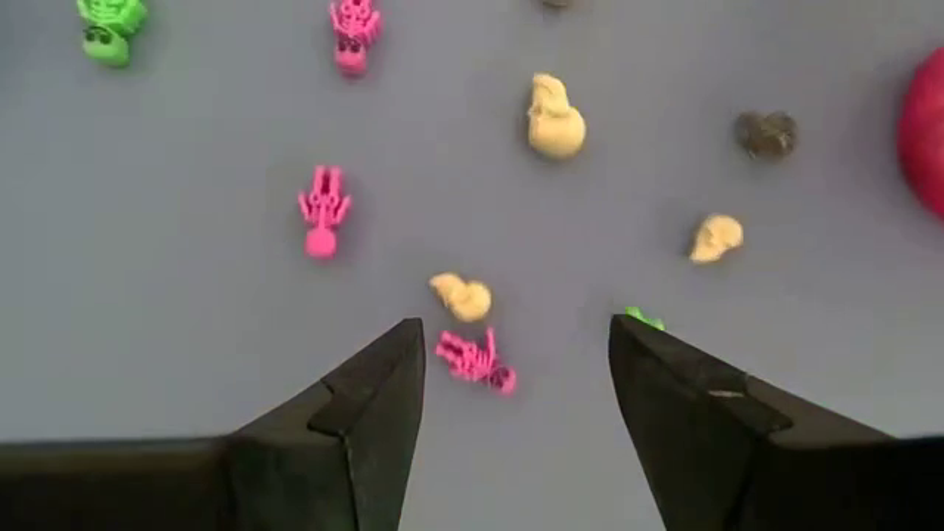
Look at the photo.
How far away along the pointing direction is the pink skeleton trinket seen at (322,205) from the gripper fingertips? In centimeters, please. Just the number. 8.0
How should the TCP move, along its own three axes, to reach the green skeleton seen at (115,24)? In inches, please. 5.4 to the left / 3.0 up / 3.7 forward
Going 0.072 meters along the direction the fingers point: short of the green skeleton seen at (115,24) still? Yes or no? Yes
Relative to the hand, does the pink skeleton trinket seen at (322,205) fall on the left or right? left
